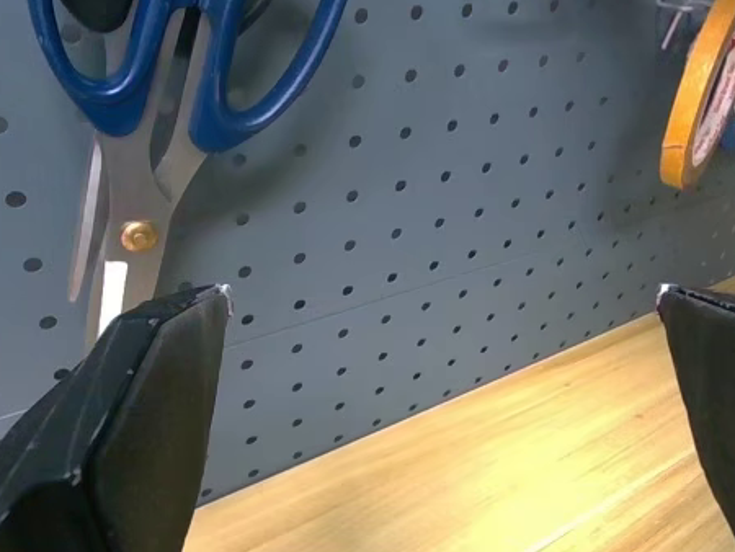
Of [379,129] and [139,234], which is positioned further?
[379,129]

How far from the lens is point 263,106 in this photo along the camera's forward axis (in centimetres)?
18.7

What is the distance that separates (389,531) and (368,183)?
0.548ft

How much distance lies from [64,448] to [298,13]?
184 millimetres

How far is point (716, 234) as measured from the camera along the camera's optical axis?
451 millimetres

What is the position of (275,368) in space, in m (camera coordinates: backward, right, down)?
(-0.302, -0.042, 0.043)

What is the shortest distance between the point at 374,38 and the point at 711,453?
19.0cm

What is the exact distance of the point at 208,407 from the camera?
97mm

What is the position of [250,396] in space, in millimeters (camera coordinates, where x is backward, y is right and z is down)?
(-303, -54, 55)

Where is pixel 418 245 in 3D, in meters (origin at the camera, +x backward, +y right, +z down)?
(-0.306, 0.025, -0.014)

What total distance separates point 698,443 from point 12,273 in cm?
20.9

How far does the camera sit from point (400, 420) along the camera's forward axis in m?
0.37

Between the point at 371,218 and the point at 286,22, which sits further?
the point at 371,218

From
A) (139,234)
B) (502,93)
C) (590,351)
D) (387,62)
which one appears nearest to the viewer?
(139,234)

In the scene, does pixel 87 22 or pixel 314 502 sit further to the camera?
pixel 314 502

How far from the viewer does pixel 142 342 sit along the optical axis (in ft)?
0.25

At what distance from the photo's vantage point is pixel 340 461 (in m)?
0.35

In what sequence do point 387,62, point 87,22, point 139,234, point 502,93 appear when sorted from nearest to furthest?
point 87,22 → point 139,234 → point 387,62 → point 502,93

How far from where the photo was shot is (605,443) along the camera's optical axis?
1.192 feet

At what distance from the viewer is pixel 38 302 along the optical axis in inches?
8.94

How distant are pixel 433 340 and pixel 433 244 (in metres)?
0.06

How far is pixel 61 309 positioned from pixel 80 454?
0.615 ft

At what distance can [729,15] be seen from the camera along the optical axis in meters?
0.26
